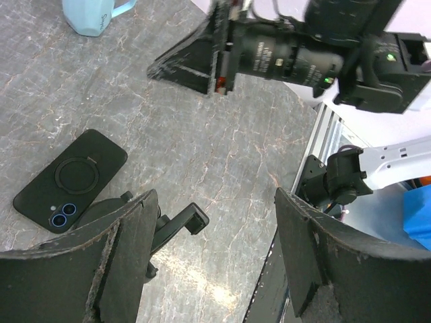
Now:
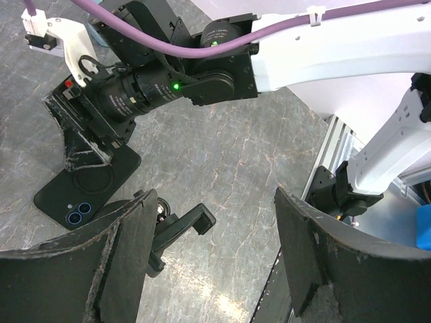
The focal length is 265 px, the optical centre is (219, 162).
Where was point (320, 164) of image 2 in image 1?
[310, 153]
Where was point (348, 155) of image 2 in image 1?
[337, 143]
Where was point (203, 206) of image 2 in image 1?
[195, 205]
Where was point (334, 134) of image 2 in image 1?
[323, 123]
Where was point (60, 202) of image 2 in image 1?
[42, 204]
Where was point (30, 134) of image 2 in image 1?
[5, 132]
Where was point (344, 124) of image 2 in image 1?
[332, 111]
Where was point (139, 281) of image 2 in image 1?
on the gripper
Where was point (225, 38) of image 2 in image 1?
moved
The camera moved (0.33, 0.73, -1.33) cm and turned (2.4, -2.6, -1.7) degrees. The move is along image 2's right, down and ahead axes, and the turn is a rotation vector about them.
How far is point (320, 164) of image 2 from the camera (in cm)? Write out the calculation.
Match in image 1: (310, 153)
Lens distortion: small
Without the rotation = (310, 153) rotated by (-2.4, 2.6, 1.7) degrees = (324, 167)
Shift in x = 324 - 320 = 4 px, too small to triangulate
Estimated depth ≈ 64.7 cm
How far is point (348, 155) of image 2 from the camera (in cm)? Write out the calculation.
Match in image 1: (337, 143)
Lens distortion: small
Without the rotation = (337, 143) rotated by (-2.4, 2.6, 1.7) degrees = (352, 158)
Shift in x = 352 - 348 = 4 px, too small to triangulate
Estimated depth ≈ 71.0 cm
